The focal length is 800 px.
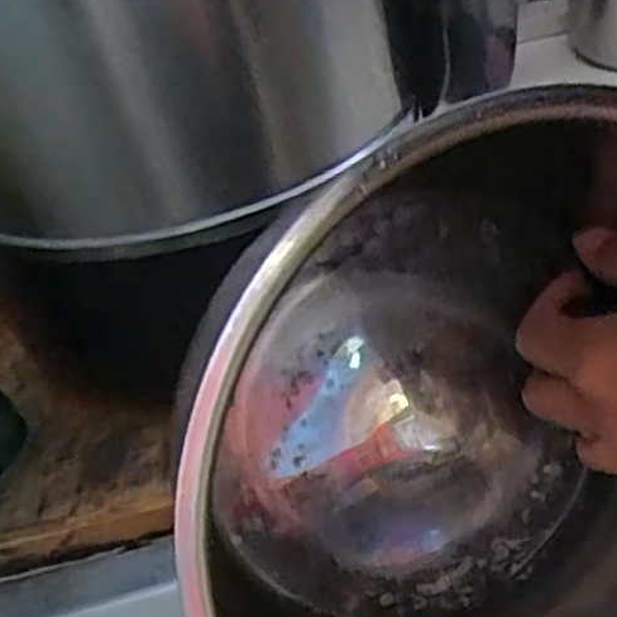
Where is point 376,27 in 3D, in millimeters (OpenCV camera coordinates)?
(58, -212, 663)

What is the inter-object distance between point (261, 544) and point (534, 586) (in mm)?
106

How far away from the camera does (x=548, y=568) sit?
0.287m

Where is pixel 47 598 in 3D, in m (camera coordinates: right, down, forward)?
(-0.122, 0.141, 0.392)

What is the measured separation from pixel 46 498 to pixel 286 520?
0.199 m

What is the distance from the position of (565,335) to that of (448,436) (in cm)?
6.2

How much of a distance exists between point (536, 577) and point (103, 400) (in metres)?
0.293

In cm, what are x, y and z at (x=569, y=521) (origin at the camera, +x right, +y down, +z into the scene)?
(10.2, 8.4, 29.4)

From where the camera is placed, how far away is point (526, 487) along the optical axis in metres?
0.290

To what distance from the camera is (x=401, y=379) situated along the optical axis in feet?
0.900

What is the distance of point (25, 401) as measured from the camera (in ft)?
1.562

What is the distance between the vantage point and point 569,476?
0.294m

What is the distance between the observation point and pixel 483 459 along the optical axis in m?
0.285

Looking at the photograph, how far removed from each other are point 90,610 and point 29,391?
14.8cm

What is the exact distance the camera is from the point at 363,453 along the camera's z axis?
10.77 inches

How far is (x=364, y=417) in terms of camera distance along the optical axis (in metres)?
0.273

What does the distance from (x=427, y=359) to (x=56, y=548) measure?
0.228 meters

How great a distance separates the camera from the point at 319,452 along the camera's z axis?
269mm
